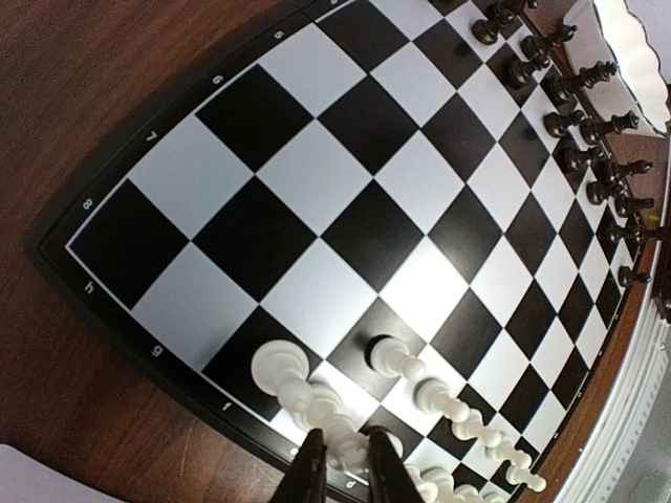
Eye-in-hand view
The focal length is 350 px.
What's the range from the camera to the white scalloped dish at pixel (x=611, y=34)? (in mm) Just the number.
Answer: 170
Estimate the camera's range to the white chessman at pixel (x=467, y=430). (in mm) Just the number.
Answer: 142
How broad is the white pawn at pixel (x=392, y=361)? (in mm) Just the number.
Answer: 14
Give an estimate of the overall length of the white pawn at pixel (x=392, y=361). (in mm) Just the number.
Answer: 21
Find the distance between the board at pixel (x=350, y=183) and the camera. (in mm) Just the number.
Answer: 129
